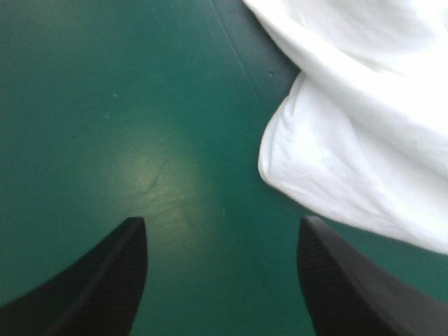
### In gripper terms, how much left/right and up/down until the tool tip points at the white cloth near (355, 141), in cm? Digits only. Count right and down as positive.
6.4, -1.6

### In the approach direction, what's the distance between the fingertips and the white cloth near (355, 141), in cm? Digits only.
5.7

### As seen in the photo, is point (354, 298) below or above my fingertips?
below

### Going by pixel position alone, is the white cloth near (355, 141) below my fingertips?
no

